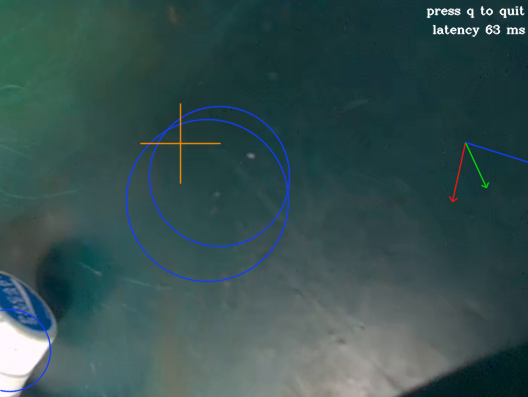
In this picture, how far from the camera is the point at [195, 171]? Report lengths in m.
0.113
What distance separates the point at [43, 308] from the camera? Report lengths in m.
0.141
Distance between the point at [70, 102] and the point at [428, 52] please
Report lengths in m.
0.086
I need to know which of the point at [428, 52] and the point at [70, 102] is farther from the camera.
point at [70, 102]
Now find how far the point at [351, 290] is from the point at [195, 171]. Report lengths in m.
0.040
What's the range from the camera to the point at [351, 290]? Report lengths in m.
0.104
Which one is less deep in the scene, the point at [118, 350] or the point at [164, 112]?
point at [164, 112]
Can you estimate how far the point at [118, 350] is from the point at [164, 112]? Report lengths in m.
0.068
